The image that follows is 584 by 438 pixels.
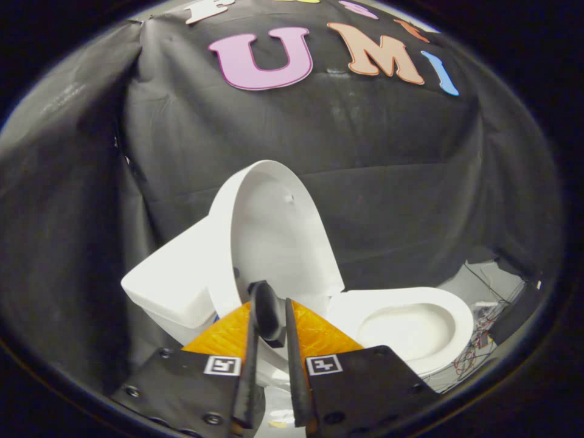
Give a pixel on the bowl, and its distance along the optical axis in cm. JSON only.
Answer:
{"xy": [409, 328], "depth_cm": 38.1}

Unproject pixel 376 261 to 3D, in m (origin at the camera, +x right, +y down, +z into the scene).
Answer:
(0.335, 0.185, 0.715)

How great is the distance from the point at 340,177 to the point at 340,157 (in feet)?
0.233

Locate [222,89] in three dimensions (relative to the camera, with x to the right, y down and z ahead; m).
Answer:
(-0.196, -0.452, 0.452)

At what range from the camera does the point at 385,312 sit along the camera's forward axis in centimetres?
40.7

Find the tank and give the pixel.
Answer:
[173, 284]

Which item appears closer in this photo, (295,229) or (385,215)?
(295,229)

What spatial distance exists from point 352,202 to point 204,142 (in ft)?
1.649

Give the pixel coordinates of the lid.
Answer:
[277,236]

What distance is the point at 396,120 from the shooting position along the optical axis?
522 mm

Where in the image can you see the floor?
(467, 283)

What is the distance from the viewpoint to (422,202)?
0.649m

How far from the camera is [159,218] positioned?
0.554 m

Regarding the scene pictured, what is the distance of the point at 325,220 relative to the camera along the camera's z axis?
0.630m

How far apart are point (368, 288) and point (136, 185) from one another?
98.4cm

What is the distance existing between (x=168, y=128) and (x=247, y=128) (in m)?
0.255

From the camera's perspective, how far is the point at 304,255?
0.416 meters

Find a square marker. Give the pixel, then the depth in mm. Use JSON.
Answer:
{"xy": [222, 365], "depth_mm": 53}

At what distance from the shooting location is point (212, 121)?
19.21 inches

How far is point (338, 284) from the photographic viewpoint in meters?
0.499

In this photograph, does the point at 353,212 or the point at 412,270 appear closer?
the point at 353,212

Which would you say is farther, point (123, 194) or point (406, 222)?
point (406, 222)
